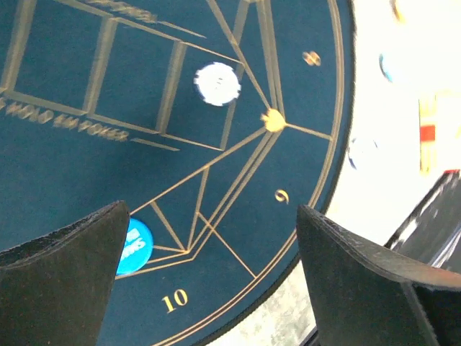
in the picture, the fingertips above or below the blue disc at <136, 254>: above
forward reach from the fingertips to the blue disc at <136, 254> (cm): 3.9
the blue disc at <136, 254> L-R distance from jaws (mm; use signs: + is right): -73
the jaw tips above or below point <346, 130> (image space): below
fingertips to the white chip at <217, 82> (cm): 18.2
